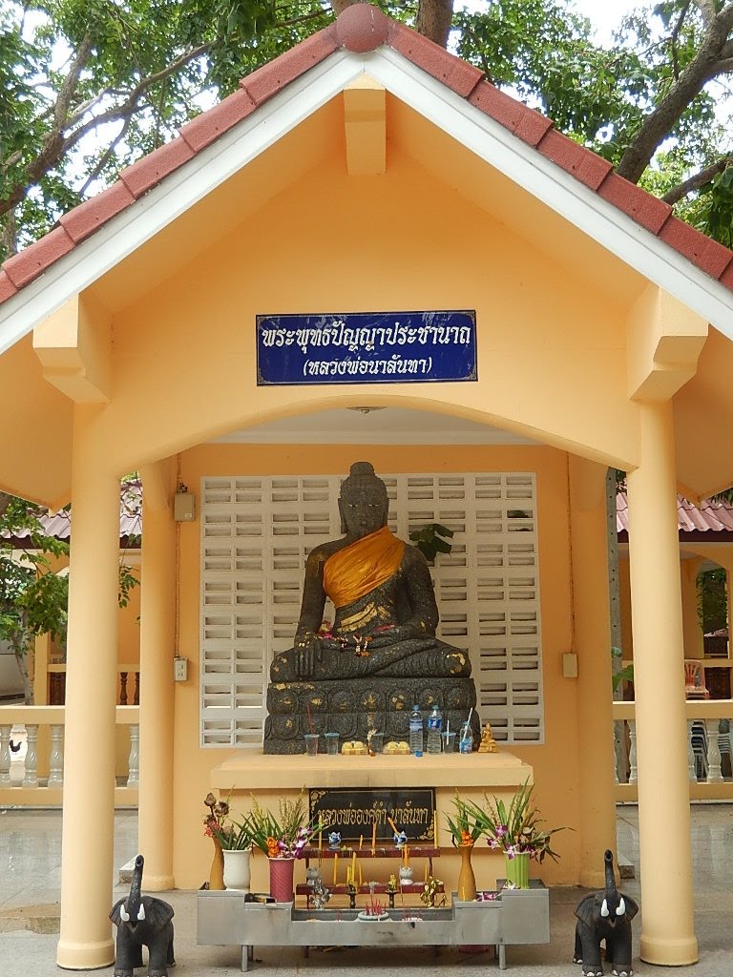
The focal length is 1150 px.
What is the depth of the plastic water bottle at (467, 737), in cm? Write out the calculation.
Edge pixels: (468, 721), (466, 754)
Physical size: about 21.2 cm
Size in pixels = sqrt((468 - 466)^2 + (754 - 721)^2) = 33 px
Distance from the camera = focal length * physical size / size in pixels = 1150 * 21.2 / 33 = 738.8 cm
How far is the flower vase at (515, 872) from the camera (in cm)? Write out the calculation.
Edge pixels: (517, 852), (516, 888)
Physical size: about 20.0 cm
Size in pixels = sqrt((517 - 516)^2 + (888 - 852)^2) = 36 px
Distance from the camera = focal length * physical size / size in pixels = 1150 * 20.0 / 36 = 638.9 cm
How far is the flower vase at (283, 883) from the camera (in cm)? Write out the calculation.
Edge pixels: (281, 858), (281, 903)
Physical size: about 24.8 cm
Size in pixels = 903 - 858 = 45 px
Distance from the camera = focal length * physical size / size in pixels = 1150 * 24.8 / 45 = 633.8 cm
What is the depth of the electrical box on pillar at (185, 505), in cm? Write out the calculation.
Edge pixels: (181, 482), (180, 523)
Physical size: about 31.7 cm
Size in pixels = sqrt((181 - 180)^2 + (523 - 482)^2) = 41 px
Distance from the camera = focal length * physical size / size in pixels = 1150 * 31.7 / 41 = 889.1 cm
